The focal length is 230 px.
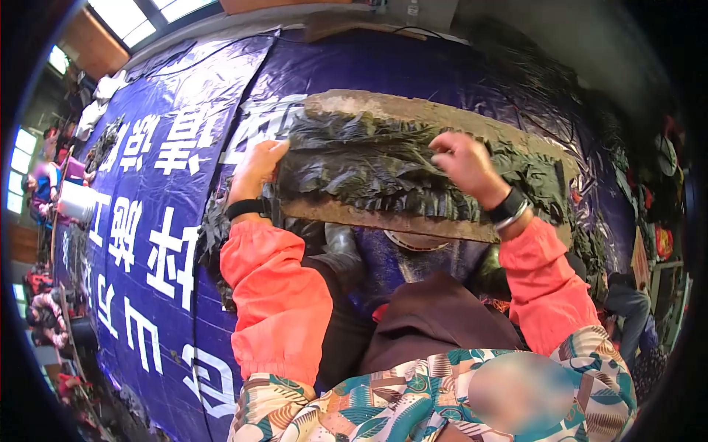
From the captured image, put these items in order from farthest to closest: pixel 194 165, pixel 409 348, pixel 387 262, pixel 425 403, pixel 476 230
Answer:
pixel 194 165, pixel 387 262, pixel 476 230, pixel 409 348, pixel 425 403

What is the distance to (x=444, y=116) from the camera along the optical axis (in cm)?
43.0

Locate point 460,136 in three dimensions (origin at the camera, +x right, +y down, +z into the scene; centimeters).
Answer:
(16.5, -13.3, 31.0)

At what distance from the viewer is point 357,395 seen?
0.612ft

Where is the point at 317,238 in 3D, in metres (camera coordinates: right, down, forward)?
(-0.132, 0.058, 0.768)

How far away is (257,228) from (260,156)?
0.128 m

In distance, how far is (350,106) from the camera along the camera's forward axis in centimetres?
43.8

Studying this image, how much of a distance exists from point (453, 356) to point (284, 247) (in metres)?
0.261

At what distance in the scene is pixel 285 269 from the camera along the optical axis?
26.6 centimetres

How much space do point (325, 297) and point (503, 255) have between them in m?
0.277

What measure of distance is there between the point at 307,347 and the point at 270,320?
5.4 cm

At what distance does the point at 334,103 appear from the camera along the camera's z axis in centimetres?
44.0

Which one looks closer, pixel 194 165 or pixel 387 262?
pixel 387 262

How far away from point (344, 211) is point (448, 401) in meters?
0.330

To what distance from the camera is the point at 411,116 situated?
430 millimetres

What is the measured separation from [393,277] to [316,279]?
0.478 m

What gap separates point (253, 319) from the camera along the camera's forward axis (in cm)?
23.9

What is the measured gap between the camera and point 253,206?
314 mm

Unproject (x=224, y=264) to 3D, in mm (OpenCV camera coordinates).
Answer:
(-179, 59, 268)

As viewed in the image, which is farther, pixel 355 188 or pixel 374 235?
pixel 374 235

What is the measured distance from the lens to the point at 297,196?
401 mm

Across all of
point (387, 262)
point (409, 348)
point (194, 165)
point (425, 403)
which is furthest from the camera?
point (194, 165)
